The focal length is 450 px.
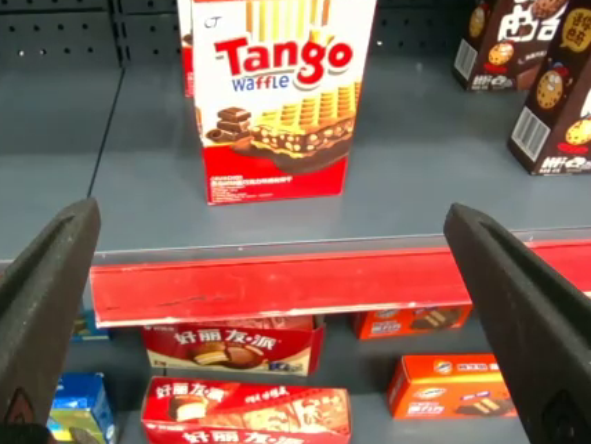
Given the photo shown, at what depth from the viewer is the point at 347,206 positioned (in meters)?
0.317

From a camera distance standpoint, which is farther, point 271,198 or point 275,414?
point 275,414

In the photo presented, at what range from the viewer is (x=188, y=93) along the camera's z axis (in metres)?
0.416

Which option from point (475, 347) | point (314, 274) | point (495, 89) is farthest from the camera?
point (475, 347)

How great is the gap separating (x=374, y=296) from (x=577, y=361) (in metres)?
0.221

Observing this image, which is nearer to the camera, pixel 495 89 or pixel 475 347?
pixel 495 89

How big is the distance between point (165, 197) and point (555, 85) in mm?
278

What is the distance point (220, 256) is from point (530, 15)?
13.46 inches

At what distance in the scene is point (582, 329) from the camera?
0.087m

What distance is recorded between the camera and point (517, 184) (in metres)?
0.344

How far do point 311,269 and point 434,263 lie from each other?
3.16 inches

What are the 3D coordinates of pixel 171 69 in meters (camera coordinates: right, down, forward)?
(-0.129, -0.157, 0.454)

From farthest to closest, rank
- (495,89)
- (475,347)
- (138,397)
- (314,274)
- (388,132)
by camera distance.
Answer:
(475,347), (138,397), (495,89), (388,132), (314,274)

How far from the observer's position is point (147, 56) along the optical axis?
45.6 cm

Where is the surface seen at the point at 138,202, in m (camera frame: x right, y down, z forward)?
(-0.110, -0.013, 0.304)

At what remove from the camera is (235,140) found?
280 millimetres

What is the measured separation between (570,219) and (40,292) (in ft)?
1.079

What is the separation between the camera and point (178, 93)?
0.421m

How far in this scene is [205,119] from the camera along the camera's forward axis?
0.875 feet

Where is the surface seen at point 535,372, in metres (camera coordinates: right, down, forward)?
(0.045, 0.028, 0.089)

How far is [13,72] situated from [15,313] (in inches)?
18.15

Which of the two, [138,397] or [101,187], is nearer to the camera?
[101,187]

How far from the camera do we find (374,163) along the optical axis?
1.163ft
